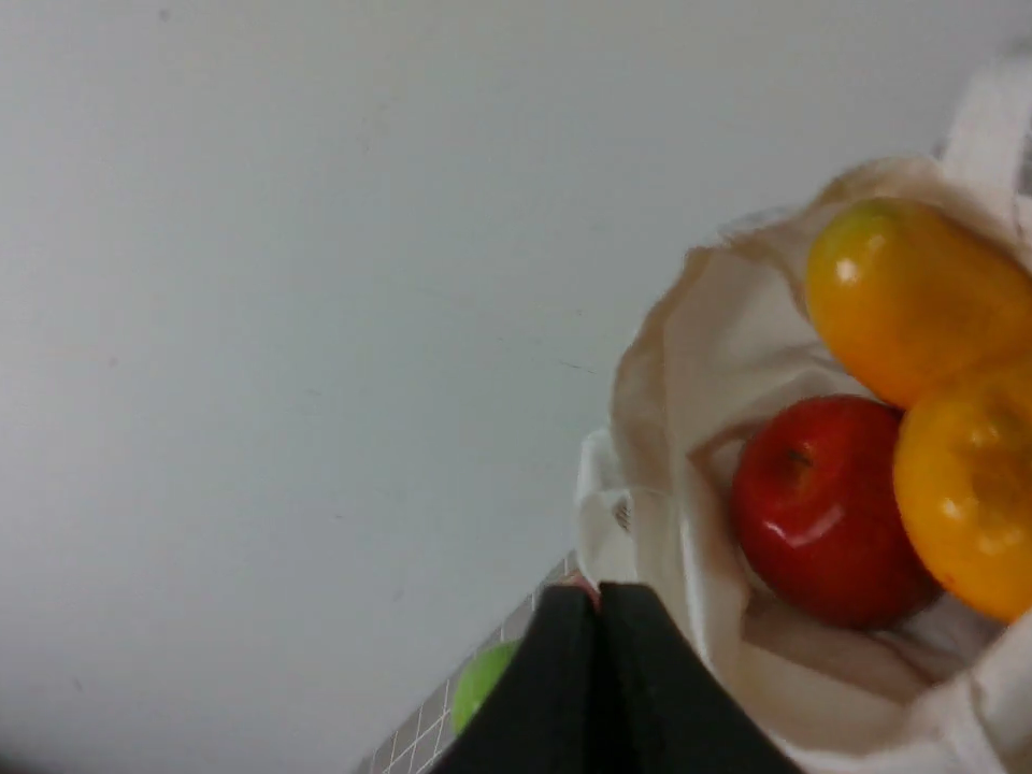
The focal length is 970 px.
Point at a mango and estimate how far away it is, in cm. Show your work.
Position in the image: (921, 296)
Edges: (889, 199), (961, 370)
Size in the image = √((961 − 889)² + (370 − 199)²) = 186 px
True size ≈ 5.5 cm
Distance from the camera = focal length × true size ÷ size in the image = 970 × 5.5 ÷ 186 = 28.7 cm
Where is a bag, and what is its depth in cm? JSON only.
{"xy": [696, 355], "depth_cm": 35.5}
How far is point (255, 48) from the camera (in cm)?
48.2
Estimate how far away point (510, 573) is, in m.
0.70
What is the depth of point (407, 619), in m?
0.74
